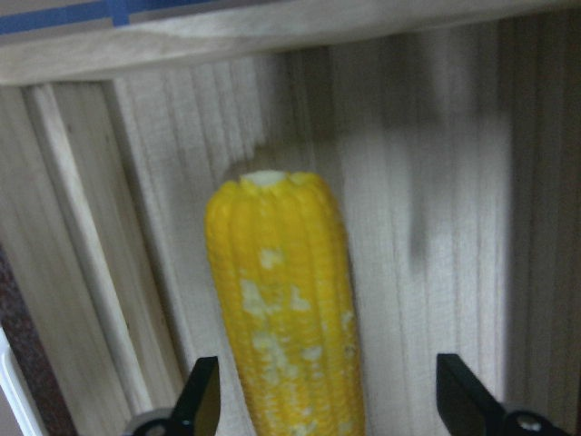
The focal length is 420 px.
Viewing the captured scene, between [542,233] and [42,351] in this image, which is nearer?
[42,351]

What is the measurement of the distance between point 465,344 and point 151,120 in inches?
6.94

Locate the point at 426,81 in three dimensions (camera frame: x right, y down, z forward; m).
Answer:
(0.053, -0.055, 0.166)

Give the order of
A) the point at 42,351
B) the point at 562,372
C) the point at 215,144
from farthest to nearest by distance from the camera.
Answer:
1. the point at 562,372
2. the point at 215,144
3. the point at 42,351

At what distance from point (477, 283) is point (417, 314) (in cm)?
3.1

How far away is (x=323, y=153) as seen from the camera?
0.568ft

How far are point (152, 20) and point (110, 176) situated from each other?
14.5cm

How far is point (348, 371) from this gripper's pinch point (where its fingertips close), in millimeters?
13

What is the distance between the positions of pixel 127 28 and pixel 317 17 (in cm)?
4.9

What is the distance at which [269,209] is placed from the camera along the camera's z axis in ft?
0.428

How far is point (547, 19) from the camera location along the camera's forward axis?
0.161 metres

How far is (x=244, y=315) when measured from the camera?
13.8 centimetres

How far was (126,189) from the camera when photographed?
0.169 metres

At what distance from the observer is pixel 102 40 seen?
108 millimetres

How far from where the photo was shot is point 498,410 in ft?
0.366

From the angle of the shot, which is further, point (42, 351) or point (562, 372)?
point (562, 372)

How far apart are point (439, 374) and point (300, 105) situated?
4.39 inches

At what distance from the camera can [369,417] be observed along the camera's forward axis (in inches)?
8.56

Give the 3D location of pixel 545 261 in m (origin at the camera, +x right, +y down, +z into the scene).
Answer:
(0.116, 0.019, 0.194)

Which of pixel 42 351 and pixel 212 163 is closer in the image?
pixel 42 351

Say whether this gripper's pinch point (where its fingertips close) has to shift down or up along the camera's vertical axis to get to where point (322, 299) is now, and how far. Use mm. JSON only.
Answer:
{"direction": "up", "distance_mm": 31}

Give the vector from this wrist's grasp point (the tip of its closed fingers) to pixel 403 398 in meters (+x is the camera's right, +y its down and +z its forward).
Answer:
(0.044, 0.033, 0.054)

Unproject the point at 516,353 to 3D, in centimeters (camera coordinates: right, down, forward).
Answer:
(11.1, 6.7, 20.9)

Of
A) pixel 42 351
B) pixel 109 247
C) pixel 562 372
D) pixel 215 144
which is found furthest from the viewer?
pixel 562 372

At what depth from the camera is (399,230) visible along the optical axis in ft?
0.607

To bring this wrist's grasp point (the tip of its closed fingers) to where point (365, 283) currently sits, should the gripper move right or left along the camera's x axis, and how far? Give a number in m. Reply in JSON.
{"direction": "right", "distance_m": 0.021}

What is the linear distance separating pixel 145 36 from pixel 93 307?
0.090 meters
